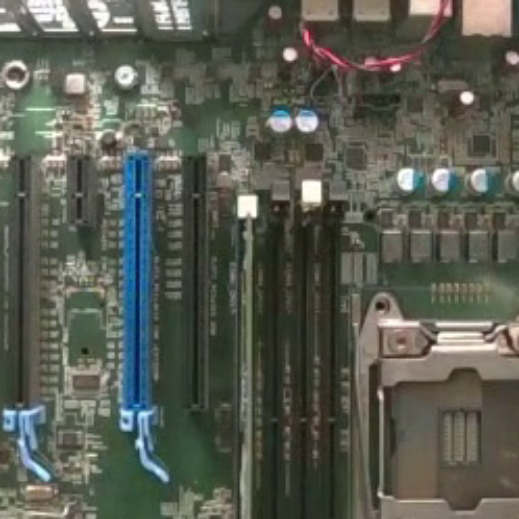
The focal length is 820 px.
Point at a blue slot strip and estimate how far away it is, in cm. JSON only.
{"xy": [136, 180], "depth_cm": 29.3}
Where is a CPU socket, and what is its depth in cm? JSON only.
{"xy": [455, 436], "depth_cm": 29.8}
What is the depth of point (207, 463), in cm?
30.0
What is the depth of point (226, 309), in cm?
30.1
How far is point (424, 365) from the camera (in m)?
0.292
